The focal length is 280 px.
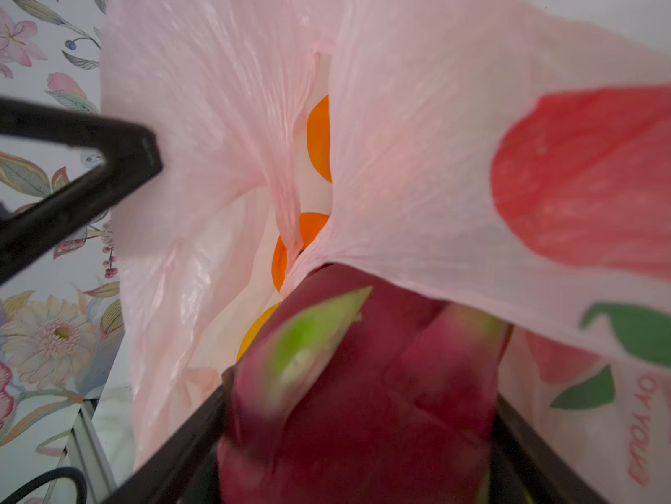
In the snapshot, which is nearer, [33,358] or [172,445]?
[172,445]

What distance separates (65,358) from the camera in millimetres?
511

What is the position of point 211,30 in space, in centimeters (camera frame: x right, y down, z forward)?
(-4.1, -6.9, 9.4)

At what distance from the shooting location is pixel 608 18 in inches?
6.58

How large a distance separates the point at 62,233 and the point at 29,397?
2.034 ft

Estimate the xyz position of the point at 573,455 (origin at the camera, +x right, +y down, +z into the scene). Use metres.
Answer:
(0.113, 0.090, 0.130)

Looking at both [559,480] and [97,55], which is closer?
[559,480]

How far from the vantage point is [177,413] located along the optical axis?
0.152 metres

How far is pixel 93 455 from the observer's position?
447 mm

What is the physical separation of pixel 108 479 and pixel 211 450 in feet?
1.561

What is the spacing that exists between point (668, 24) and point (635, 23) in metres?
0.015

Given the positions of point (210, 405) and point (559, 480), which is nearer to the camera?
point (559, 480)

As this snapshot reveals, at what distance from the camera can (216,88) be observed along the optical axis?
0.334ft

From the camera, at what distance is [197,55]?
95 millimetres

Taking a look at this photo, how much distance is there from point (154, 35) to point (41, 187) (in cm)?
53.7

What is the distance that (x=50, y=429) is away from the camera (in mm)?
512

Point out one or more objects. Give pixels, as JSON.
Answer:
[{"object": "dragon fruit", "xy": [393, 340]}]

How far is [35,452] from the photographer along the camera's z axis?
0.504 meters
